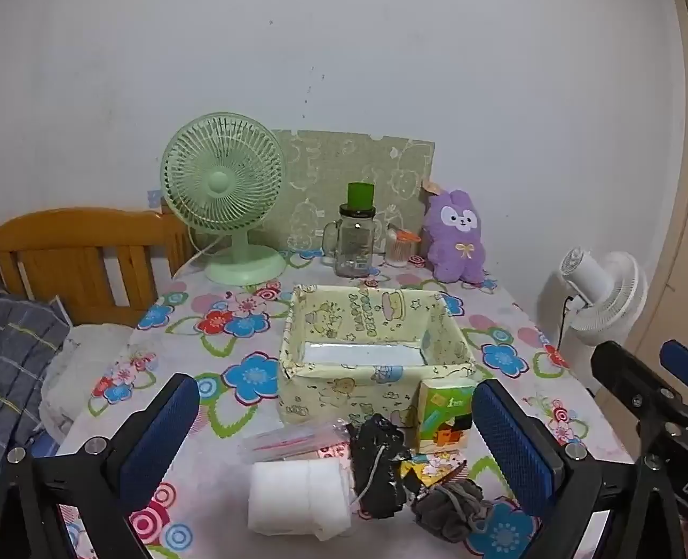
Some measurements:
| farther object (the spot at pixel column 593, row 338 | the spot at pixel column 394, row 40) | the spot at pixel column 593, row 338 |
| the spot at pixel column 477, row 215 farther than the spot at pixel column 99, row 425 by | 0.43 meters |
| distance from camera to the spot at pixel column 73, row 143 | 0.59 meters |
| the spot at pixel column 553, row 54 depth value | 0.58 meters |
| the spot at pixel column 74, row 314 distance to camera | 0.77 meters |
